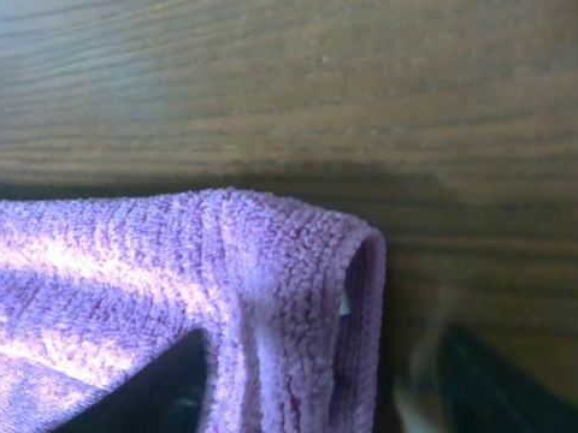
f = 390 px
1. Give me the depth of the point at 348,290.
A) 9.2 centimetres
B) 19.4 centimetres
A) 9.2 centimetres
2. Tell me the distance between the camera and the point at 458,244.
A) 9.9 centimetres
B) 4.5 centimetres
A) 9.9 centimetres
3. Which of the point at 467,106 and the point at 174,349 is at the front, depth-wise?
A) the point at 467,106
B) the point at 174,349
B) the point at 174,349
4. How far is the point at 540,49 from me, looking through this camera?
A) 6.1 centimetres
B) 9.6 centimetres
B) 9.6 centimetres
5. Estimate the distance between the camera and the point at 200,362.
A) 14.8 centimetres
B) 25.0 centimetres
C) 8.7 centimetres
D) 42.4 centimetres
C) 8.7 centimetres
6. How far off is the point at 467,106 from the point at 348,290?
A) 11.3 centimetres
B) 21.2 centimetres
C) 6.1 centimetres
C) 6.1 centimetres
